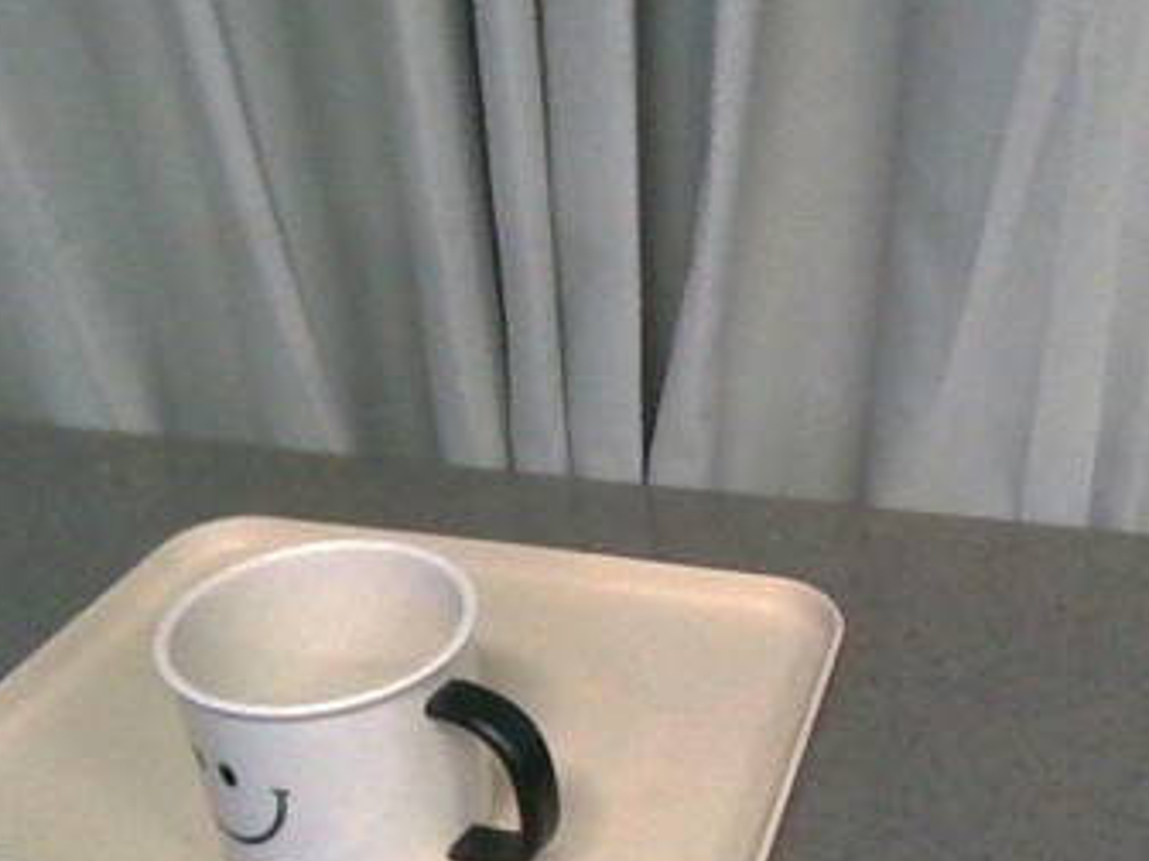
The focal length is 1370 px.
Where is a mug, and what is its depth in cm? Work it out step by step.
Position in the image: (312, 661)
Edges: (201, 777), (472, 681)
Apparent size = √((472 - 201)² + (777 - 681)²) = 288 px
True size ≈ 8.7 cm
Distance from the camera = focal length · true size / apparent size = 1370 · 8.7 / 288 = 41.4 cm
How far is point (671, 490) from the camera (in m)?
0.674
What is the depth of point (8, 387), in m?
0.752
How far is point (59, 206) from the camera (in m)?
0.661
